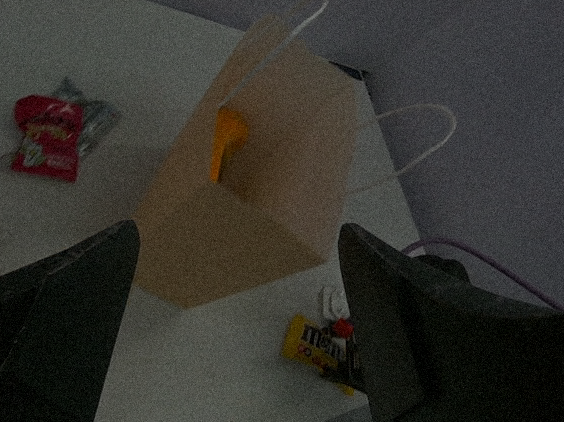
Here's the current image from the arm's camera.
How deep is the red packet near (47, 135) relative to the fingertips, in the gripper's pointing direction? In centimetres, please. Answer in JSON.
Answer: {"answer_cm": 25.9}
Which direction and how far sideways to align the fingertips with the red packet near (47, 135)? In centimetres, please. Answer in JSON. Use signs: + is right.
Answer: {"right_cm": -24.0}
